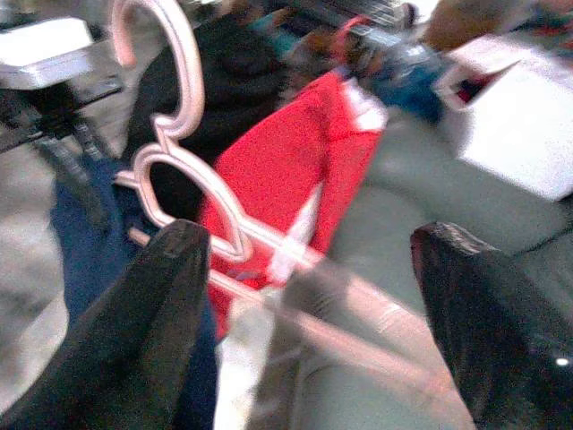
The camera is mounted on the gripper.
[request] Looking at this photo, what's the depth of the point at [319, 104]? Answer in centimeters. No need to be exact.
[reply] approximately 46 cm
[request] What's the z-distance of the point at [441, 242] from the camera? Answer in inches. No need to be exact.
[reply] approximately 3 in
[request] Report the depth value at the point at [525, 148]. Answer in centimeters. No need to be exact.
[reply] approximately 88 cm
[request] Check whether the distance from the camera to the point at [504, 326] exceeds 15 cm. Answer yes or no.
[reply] no
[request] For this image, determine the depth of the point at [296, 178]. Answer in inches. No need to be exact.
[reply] approximately 20 in
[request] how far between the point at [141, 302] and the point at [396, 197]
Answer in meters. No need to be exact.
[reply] approximately 0.87 m
